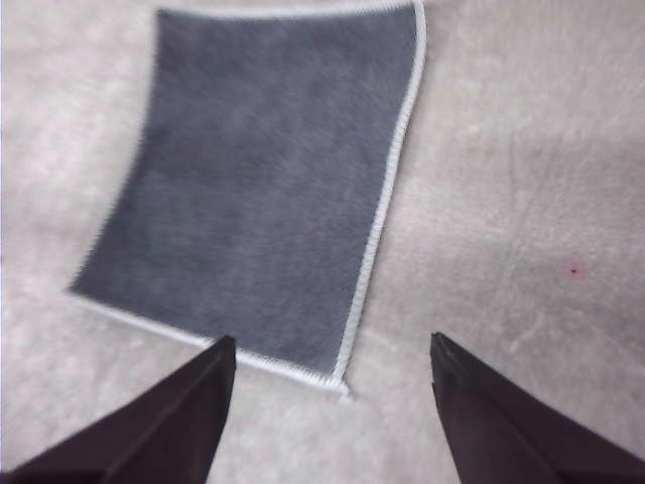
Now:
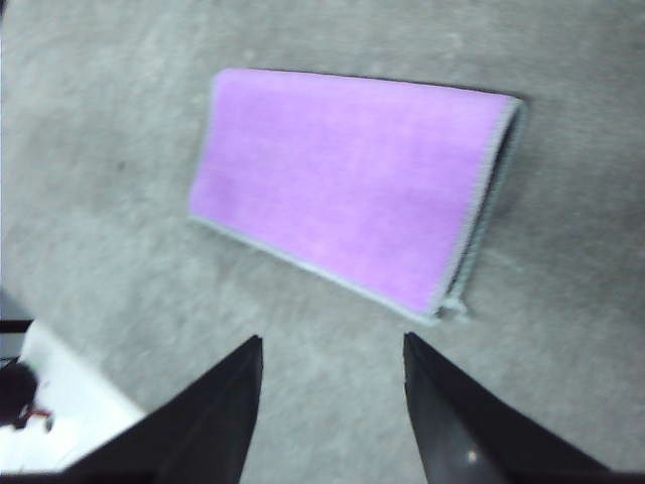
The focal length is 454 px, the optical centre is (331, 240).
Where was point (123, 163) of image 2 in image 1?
[2, 257]
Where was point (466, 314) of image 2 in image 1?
[348, 396]
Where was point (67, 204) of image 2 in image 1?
out of view
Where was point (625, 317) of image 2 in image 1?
hidden
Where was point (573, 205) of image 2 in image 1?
[435, 285]
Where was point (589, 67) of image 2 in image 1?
[438, 166]
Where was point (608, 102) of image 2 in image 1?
[455, 195]
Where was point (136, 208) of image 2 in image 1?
[12, 304]
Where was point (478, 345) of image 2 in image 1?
[360, 428]
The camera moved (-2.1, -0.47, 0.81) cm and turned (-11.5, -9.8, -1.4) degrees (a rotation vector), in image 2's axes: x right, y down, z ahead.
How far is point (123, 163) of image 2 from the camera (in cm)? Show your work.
Same point in image 1: (2, 257)
Lens distortion: small
Without the rotation = (2, 257) rotated by (11.5, 9.8, 1.4) degrees = (106, 161)
Parallax in x = 106 − 123 = -17 px
Pixels from centre = 106 − 331 = -225 px
Depth = (focal length × move right − pixels from centre × move ahead) / parallax = (454 × (-2.1) − (-225) × 0.81) / (-17) = (-953.4 − (-182.25)) / (-17) = -771.15 / (-17) = 45.4 cm
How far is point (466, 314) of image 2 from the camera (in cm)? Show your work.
Same point in image 1: (348, 396)
Lens distortion: small
Without the rotation = (348, 396) rotated by (11.5, 9.8, 1.4) degrees = (422, 303)
Parallax in x = 422 − 466 = -44 px
Pixels from centre = 422 − 331 = 91 px
Depth = (focal length × move right − pixels from centre × move ahead) / parallax = (454 × (-2.1) − 91 × 0.81) / (-44) = (-953.4 − 73.71) / (-44) = -1027.11 / (-44) = 23.3 cm
